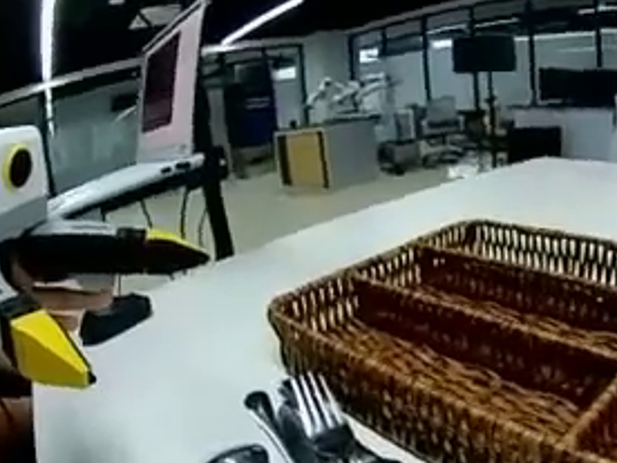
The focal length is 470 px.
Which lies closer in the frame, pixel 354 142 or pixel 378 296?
pixel 378 296

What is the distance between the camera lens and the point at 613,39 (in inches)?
160.02

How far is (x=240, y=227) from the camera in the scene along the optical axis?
414.2 centimetres

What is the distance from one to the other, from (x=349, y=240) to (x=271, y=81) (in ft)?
19.464

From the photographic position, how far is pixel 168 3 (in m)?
4.621

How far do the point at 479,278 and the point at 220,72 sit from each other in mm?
6243

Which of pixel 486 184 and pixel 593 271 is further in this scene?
pixel 486 184

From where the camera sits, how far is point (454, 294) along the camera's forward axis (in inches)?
16.39

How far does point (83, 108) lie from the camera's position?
5.408 metres

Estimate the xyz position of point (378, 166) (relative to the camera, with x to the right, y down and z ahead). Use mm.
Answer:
(781, -742, 5359)

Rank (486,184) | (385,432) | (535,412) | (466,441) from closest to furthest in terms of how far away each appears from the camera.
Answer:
(466,441) → (535,412) → (385,432) → (486,184)

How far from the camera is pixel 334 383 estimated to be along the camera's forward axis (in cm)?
29.8

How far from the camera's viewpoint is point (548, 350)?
24.3 centimetres

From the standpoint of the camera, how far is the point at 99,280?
31.1 centimetres

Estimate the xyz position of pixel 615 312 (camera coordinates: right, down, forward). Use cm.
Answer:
(21.5, 5.4, 28.1)

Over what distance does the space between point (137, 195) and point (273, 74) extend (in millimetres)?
5878

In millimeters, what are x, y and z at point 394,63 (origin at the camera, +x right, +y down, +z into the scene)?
(988, -2192, 5848)

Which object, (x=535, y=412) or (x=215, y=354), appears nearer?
(x=535, y=412)

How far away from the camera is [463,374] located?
29.4 centimetres

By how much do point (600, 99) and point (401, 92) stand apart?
2595 millimetres

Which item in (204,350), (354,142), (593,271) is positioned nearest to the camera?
(593,271)

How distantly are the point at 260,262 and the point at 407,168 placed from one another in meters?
4.781

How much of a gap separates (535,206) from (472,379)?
469 mm
